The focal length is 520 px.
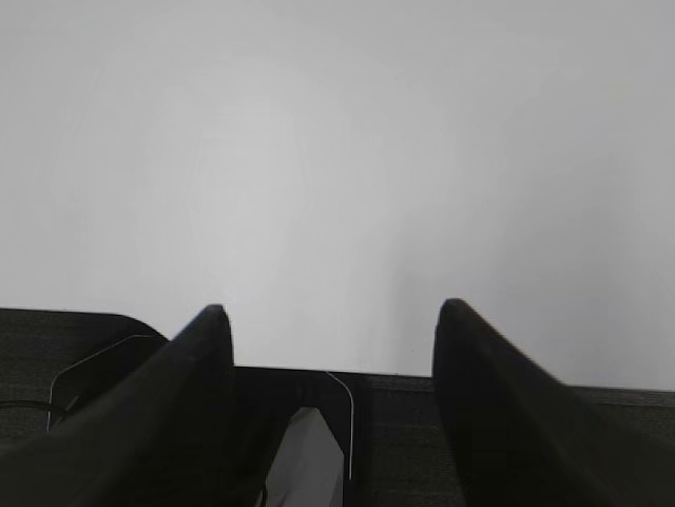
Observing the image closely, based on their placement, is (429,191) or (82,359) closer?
(429,191)

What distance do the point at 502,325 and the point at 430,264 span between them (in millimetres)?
47

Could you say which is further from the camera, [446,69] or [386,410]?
[386,410]

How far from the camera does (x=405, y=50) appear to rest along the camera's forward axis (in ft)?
0.90

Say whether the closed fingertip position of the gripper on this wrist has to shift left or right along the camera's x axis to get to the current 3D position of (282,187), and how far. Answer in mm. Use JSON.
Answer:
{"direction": "left", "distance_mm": 29}

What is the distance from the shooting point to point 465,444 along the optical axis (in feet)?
0.33

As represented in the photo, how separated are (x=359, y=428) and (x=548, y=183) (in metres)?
0.72

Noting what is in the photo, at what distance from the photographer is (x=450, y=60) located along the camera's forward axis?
0.893 ft

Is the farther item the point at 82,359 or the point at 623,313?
the point at 82,359

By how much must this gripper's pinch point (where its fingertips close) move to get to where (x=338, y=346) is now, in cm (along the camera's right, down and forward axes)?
(0.0, 3.3, 14.7)

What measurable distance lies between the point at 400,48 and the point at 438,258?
112 millimetres

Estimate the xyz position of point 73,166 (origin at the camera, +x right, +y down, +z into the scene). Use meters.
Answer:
(-0.145, -0.037, 0.283)

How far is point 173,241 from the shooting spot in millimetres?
277

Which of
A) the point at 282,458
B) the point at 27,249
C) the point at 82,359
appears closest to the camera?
the point at 27,249

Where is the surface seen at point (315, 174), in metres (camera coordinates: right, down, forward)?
(-0.013, -0.031, 0.274)

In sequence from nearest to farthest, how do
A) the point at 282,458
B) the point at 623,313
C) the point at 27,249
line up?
the point at 623,313 → the point at 27,249 → the point at 282,458

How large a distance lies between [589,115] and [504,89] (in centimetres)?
4.4

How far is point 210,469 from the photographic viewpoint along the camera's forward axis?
0.10 m

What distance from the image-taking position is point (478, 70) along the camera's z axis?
0.27 metres

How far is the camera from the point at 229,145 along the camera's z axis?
278mm

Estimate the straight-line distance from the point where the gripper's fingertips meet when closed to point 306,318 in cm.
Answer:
15.1

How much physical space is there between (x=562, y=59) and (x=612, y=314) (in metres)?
0.13

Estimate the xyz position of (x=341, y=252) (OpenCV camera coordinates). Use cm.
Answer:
(0.1, 1.0, 27.0)

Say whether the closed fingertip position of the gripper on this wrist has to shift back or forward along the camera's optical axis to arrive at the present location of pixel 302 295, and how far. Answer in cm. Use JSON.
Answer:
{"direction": "forward", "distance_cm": 15.0}

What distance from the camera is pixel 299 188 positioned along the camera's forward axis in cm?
27.4

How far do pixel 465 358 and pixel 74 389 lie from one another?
0.96m

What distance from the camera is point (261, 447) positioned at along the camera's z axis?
68.7 centimetres
